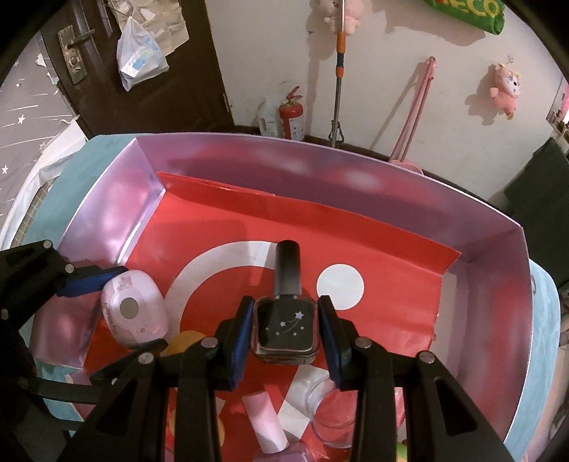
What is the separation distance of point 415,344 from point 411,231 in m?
0.078

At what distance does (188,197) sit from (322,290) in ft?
0.450

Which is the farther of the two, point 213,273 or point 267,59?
point 267,59

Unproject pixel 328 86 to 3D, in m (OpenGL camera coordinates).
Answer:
(0.210, 0.778, -0.839)

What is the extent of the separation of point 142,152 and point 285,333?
18.9 centimetres

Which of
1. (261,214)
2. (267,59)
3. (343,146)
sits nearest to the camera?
(261,214)

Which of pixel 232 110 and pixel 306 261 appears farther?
pixel 232 110

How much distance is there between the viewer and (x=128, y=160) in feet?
0.465

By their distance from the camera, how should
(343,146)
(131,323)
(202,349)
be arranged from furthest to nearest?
(343,146)
(131,323)
(202,349)

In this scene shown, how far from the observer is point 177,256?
0.161 m

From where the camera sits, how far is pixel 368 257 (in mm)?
145

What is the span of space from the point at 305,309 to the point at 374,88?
3.515ft

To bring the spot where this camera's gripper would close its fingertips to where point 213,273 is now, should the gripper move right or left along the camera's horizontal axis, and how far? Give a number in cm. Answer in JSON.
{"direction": "left", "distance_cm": 5.3}

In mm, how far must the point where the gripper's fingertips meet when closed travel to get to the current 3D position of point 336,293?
35

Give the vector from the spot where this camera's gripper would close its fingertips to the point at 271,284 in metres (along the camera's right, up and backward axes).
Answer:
(-0.010, 0.011, -0.018)

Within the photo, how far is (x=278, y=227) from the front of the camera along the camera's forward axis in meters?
0.162

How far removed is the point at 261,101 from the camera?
1.046 m

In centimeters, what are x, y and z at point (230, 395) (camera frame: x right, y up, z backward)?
(-3.6, -9.7, -11.5)

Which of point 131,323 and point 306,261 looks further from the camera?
point 306,261

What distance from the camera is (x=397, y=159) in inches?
39.89

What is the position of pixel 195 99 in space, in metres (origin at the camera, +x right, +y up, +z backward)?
(-0.463, 0.761, -0.867)

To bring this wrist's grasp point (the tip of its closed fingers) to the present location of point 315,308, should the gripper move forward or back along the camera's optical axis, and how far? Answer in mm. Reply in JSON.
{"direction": "back", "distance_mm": 21}

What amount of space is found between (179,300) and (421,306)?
6.86 inches

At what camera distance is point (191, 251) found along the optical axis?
16.2 centimetres

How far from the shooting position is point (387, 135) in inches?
37.21

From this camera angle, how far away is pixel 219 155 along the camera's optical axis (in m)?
0.138
